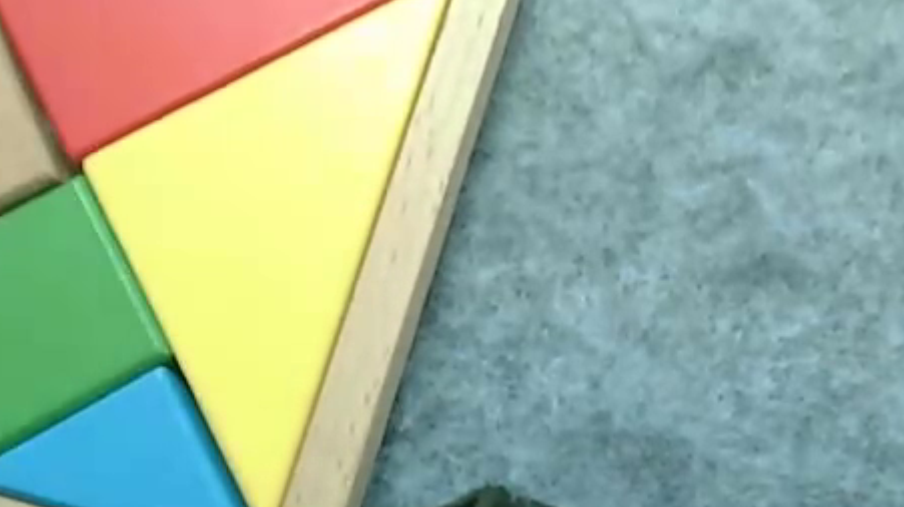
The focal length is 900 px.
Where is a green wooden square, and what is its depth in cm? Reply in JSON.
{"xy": [29, 313], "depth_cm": 13.6}
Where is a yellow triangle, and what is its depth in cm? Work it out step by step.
Location: (241, 199)
Endpoints: (84, 162), (362, 254)
Size in pixels = √((362 - 84)² + (254 - 162)²) = 293 px
Actual size ≈ 4.6 cm
Depth = focal length × actual size / size in pixels = 900 × 4.6 / 293 = 14.1 cm
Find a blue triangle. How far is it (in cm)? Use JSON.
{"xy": [135, 463], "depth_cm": 13.2}
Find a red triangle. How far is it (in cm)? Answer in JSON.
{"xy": [135, 9], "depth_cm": 14.7}
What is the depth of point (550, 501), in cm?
13.8
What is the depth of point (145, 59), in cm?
14.5
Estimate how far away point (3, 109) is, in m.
0.14
